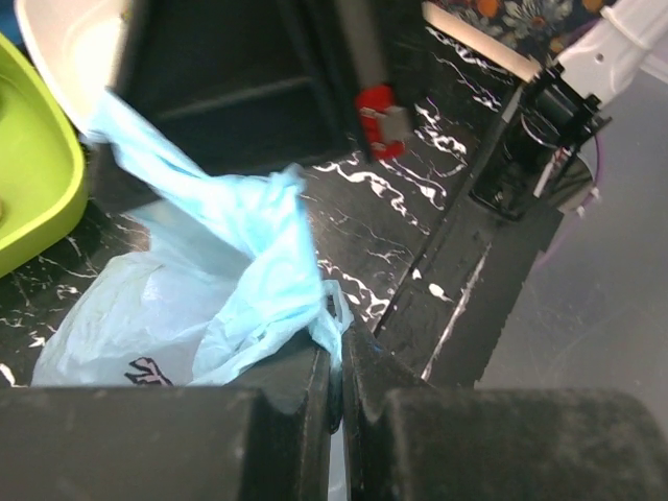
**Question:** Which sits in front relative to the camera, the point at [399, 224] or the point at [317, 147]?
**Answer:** The point at [317, 147].

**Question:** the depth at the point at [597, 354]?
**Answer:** 19.6 in.

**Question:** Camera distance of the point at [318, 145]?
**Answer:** 4.8 in.

